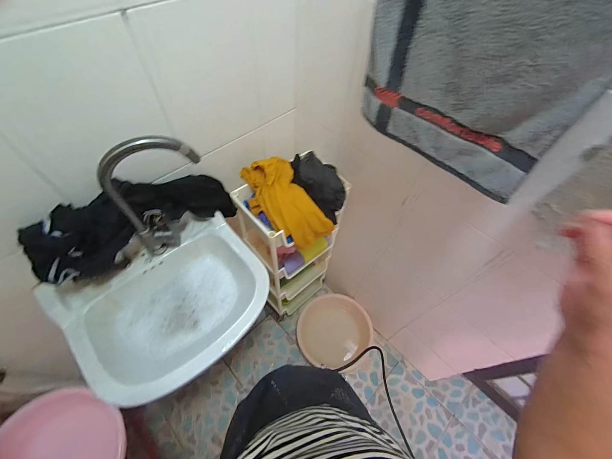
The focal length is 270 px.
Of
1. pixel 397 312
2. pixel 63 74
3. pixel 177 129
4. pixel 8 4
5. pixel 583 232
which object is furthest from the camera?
pixel 397 312

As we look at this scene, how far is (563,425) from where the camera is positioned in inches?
11.64

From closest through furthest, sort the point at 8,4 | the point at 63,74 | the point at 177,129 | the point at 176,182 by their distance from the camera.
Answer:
the point at 8,4 → the point at 63,74 → the point at 177,129 → the point at 176,182

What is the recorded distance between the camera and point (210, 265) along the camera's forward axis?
2.748ft

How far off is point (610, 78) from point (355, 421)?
1.768ft

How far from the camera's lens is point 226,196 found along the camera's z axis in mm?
853

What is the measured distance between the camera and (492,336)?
0.891 meters

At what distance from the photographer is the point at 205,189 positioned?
799 mm

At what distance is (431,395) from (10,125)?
1.850m

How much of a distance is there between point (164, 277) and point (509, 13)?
92.4 centimetres

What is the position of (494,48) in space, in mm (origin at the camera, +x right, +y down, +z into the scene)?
(247, -236, 358)

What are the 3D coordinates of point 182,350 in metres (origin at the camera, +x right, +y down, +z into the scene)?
(-0.316, 0.311, 0.701)

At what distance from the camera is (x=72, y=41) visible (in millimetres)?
471

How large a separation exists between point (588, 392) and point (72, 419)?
4.844 feet

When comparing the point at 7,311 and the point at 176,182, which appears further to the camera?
the point at 7,311

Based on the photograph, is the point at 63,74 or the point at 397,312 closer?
the point at 63,74

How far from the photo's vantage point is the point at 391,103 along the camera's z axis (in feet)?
1.645

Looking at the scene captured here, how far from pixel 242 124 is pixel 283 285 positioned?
0.749m

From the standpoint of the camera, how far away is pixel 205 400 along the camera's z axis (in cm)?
145.9

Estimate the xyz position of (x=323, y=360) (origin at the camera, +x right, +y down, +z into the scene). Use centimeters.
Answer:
(8.8, 65.3, 136.3)

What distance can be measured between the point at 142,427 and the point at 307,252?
123.0 cm

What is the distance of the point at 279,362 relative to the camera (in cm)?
150.1

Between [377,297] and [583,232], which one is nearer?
[583,232]
